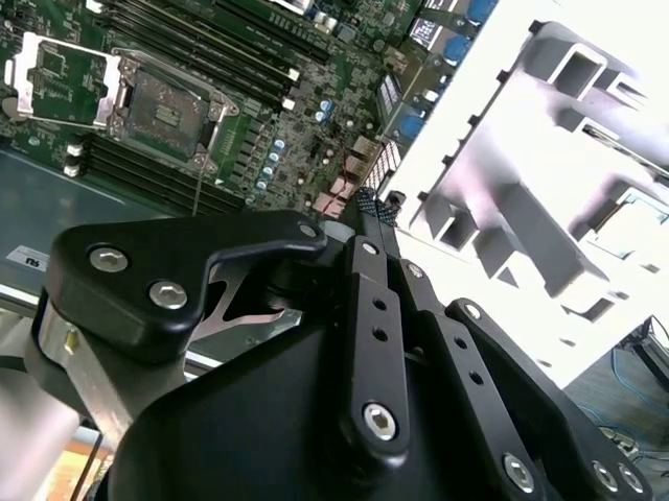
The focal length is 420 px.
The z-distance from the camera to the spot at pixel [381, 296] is 96 millimetres.
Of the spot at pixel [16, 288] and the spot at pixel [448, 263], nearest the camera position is the spot at pixel [16, 288].
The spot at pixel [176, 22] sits 299 millimetres from the camera.
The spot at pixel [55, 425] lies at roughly 390 millimetres from the camera.
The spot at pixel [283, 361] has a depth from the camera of 75 millimetres.
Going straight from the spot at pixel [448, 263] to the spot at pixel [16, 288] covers 361 millimetres.
